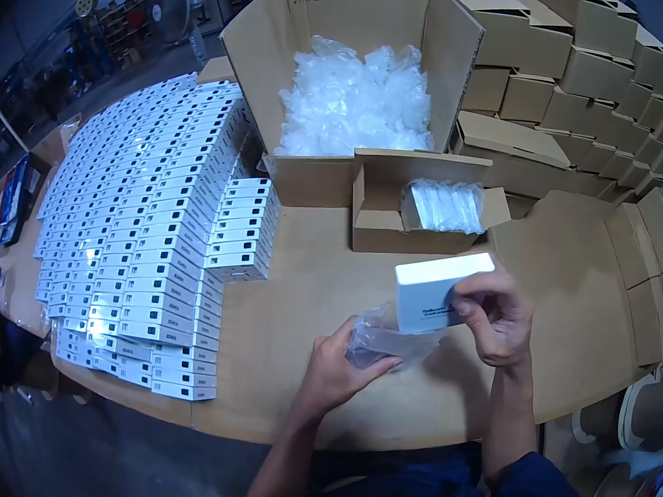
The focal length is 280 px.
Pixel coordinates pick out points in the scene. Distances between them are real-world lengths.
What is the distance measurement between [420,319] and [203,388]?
35.3cm

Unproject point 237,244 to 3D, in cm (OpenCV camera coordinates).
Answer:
(-15.5, -0.8, 44.1)

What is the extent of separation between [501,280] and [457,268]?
3.9cm

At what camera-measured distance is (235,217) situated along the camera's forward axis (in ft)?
1.529

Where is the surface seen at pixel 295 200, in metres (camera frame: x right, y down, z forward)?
(-0.072, -0.096, 0.552)

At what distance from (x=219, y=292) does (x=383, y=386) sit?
336 millimetres

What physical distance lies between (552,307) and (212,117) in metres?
0.774

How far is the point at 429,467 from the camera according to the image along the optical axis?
35.1 cm

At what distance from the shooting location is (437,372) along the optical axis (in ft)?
1.345

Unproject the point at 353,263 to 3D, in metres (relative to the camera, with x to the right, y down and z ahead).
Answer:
(0.041, 0.028, 0.513)

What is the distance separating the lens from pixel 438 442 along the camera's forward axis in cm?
35.9

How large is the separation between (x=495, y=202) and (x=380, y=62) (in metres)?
0.347

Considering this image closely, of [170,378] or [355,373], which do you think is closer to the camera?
[355,373]

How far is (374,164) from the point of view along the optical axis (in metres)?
0.482

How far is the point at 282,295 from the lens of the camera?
48.8 cm

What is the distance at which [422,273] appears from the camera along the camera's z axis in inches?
8.48

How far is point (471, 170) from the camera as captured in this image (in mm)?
400

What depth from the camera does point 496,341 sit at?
21.4 centimetres

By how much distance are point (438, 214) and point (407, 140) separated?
16.2cm
